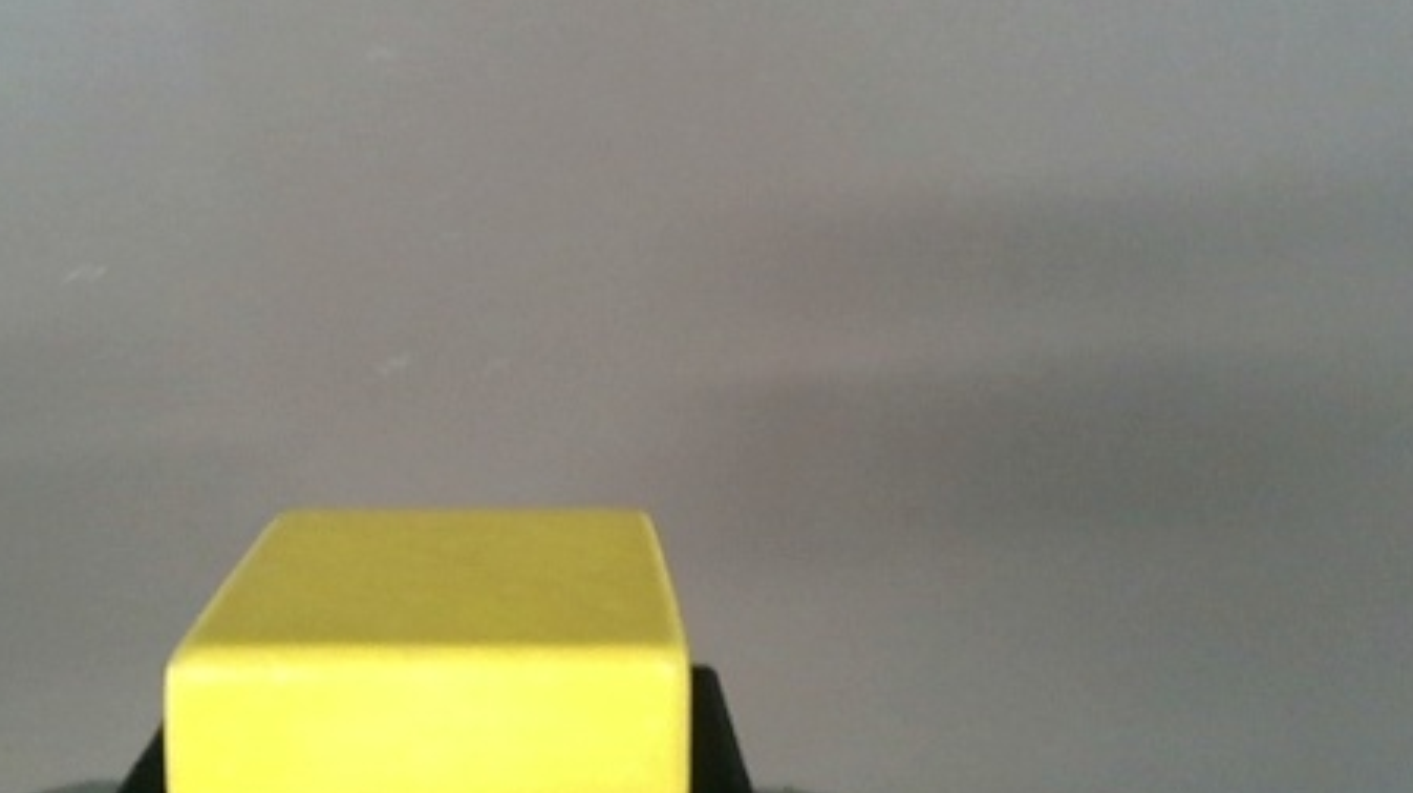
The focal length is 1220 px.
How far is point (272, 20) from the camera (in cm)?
34.2
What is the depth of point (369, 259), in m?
0.356
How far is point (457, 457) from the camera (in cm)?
36.7
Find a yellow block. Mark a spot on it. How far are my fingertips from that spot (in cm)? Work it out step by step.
Where the fingertips would meet: pixel (465, 731), depth: about 16.4 cm
Yellow block: pixel (429, 753), depth: about 12.0 cm
Forward = object depth - fingertip depth = 12.0 - 16.4 = -4.4 cm
Right of the fingertips: about -0.1 cm
Down from the fingertips: about -1.4 cm
Total distance = sqrt(forward^2 + right^2 + down^2) = sqrt((-4.4)^2 + (-0.1)^2 + (-1.4)^2) = 4.6 cm
